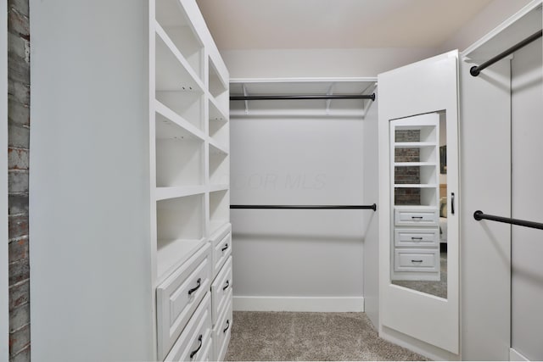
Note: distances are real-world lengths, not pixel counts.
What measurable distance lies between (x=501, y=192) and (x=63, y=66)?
2.24 meters

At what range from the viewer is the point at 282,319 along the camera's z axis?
2.11 meters

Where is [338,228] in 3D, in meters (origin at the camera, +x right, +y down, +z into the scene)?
(0.64, 0.45, 2.26)

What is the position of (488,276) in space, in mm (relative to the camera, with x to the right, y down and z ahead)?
(1379, 610, 1509)

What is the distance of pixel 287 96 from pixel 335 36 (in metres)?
0.63

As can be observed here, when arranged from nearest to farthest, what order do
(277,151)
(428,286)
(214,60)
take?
(214,60)
(428,286)
(277,151)

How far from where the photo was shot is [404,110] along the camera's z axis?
5.70ft

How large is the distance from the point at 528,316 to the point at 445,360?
1.95 ft

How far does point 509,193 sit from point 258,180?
1782 mm

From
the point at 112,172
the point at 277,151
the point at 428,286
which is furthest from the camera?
the point at 277,151

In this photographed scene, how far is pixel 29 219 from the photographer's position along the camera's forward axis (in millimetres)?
779

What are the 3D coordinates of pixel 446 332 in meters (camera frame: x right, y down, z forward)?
(1.19, 1.03, 1.61)

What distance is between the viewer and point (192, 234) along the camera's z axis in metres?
1.22

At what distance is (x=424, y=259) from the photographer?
175cm

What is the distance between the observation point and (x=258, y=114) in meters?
2.23

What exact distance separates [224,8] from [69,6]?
47.5 inches

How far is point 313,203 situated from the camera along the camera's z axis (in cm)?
227

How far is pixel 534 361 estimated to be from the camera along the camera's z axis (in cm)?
138

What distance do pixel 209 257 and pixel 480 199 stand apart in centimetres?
172

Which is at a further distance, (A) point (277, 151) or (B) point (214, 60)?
(A) point (277, 151)

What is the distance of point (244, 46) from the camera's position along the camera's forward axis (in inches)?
85.8

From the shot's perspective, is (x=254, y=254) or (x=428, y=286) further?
(x=254, y=254)

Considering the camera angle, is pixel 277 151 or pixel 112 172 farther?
pixel 277 151
